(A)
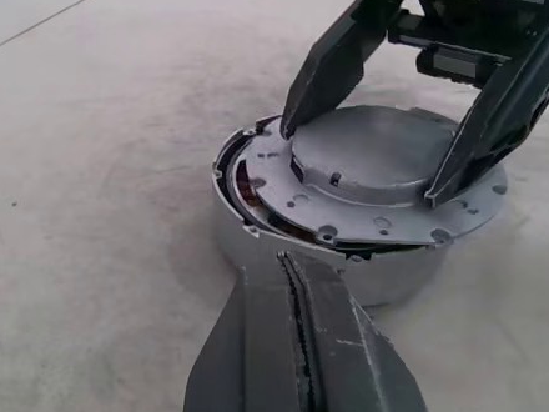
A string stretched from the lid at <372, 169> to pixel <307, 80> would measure 47 mm.
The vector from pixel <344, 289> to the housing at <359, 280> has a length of 79 mm.
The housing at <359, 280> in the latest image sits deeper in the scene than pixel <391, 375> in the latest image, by 91 mm.
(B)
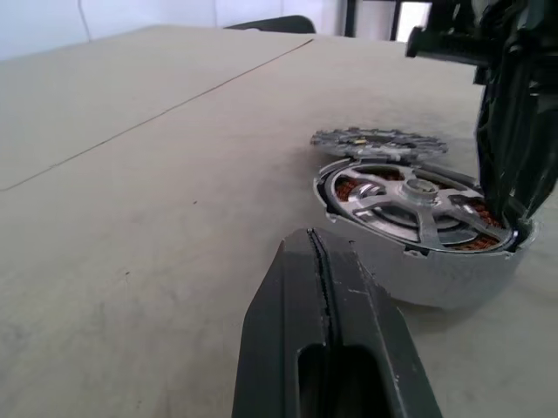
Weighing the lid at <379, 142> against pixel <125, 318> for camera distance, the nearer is pixel <125, 318>.
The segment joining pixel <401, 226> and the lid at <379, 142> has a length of 108 mm.
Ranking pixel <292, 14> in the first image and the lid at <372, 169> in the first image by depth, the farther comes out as pixel <292, 14> in the first image.
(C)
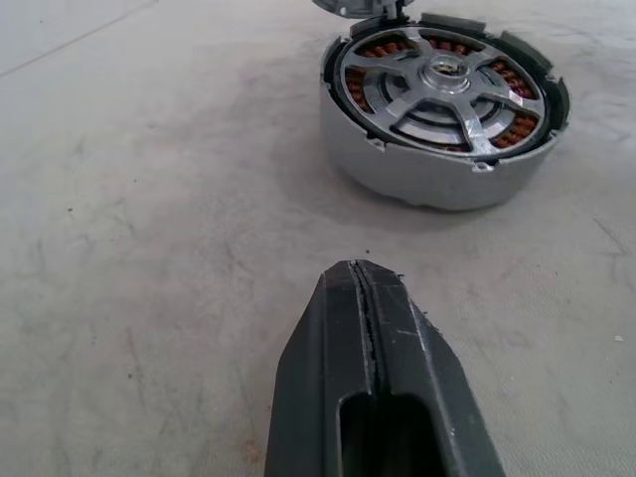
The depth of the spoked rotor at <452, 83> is 138 mm.
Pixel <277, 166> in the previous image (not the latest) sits 253 mm from the camera.
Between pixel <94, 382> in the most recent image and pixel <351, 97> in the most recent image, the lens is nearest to pixel <94, 382> in the most recent image.
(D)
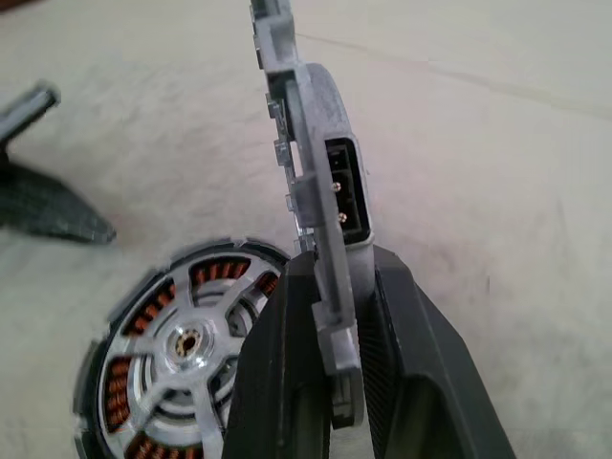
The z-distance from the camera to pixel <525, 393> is 139 mm.
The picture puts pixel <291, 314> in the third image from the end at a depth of 61 mm.
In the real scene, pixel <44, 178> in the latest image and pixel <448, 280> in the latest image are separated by 219 mm, point to point.
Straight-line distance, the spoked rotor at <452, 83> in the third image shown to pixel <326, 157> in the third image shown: 56 mm.
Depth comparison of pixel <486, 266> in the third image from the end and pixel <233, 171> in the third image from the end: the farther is pixel <233, 171> in the third image from the end.
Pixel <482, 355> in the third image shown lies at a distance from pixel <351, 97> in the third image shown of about 93 mm.
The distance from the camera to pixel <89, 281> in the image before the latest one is 125 mm.
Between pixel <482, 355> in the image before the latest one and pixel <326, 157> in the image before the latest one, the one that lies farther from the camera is pixel <326, 157> in the image before the latest one.
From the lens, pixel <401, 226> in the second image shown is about 145 mm away.
